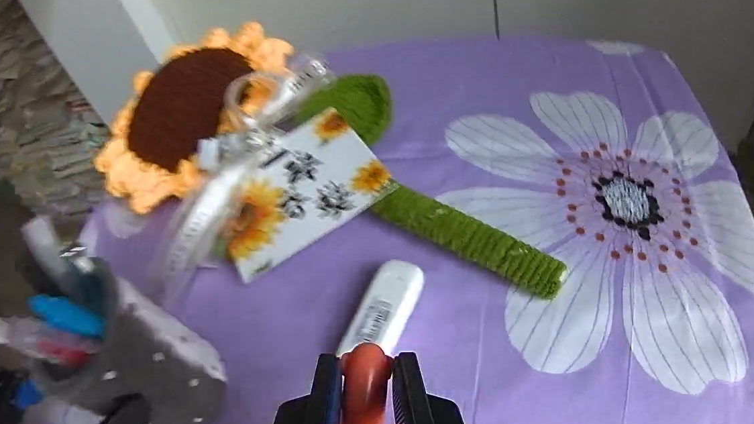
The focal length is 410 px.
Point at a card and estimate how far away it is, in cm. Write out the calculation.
Location: (322, 176)
Opposite edges: (232, 232), (366, 146)
Size in pixels = √((366 − 232)² + (232 − 146)²) = 159 px
Actual size ≈ 10.2 cm
Distance = focal length × actual size / size in pixels = 410 × 10.2 / 159 = 26.3 cm
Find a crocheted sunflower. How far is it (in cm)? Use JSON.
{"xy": [147, 164], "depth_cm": 30.9}
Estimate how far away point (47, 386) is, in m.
0.14
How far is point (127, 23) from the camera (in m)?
0.51
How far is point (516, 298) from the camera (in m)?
0.22
